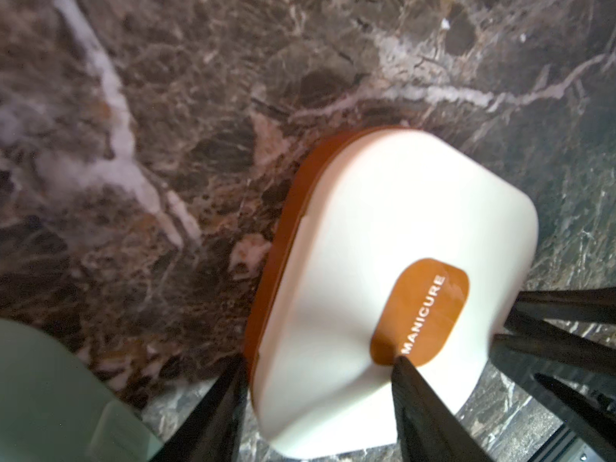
Given 3 cm, is the cream case seen at (375, 223) nearer the camera than that?
No

So how far away from us is the surface at (333, 255) in this picture? Report lengths in cm.
7.0 cm

What's the spatial distance between the cream case seen at (375, 223) and the surface at (605, 96)? Report lengths in cm.
18.4 cm

